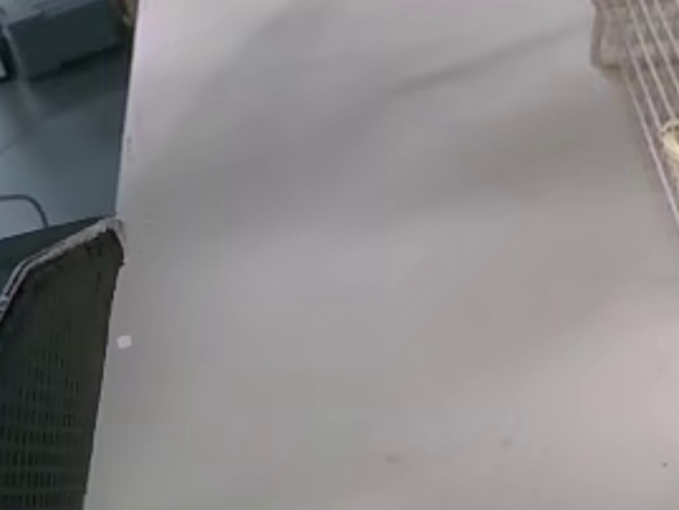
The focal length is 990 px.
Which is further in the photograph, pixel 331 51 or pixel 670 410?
pixel 331 51

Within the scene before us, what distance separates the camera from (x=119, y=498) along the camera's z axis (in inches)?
12.40

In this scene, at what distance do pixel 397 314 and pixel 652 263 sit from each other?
0.093 meters

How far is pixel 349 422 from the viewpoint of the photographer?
0.322m

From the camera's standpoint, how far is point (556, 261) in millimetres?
352

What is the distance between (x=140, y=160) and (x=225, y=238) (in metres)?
0.061

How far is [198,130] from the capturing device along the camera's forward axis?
41.8cm

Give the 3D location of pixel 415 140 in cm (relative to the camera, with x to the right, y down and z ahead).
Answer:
(3.1, -4.7, 40.0)

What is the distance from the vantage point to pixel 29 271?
0.266 ft

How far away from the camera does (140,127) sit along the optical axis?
42.3 centimetres

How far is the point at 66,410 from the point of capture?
3.32 inches

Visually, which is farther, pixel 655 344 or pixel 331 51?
pixel 331 51

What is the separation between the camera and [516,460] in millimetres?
305

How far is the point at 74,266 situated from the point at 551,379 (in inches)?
9.93

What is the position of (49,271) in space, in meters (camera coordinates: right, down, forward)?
(-0.024, 0.001, 0.084)

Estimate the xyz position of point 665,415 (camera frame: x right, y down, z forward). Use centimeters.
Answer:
(10.2, 5.0, 30.8)

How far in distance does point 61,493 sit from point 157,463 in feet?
0.804

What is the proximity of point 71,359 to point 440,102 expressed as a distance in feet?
1.119

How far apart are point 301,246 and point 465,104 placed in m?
0.097

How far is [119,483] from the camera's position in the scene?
0.318 meters
